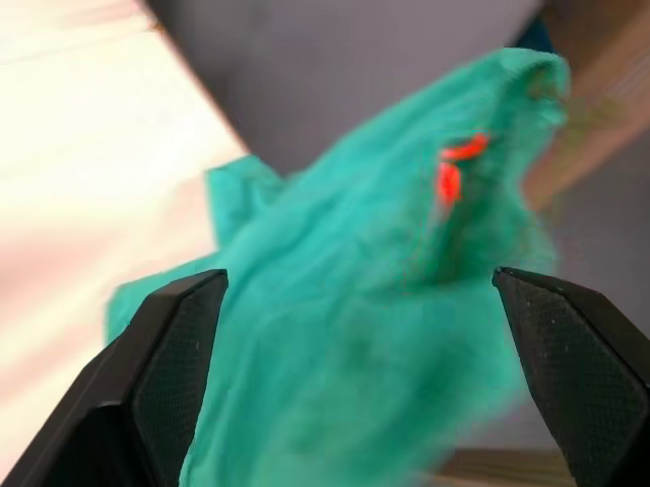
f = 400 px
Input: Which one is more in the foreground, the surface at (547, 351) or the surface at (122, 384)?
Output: The surface at (122, 384)
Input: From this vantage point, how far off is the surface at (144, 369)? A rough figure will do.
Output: 63 mm
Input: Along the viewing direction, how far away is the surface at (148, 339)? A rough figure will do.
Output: 68 mm
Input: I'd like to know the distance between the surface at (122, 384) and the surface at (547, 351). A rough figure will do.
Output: 82 mm
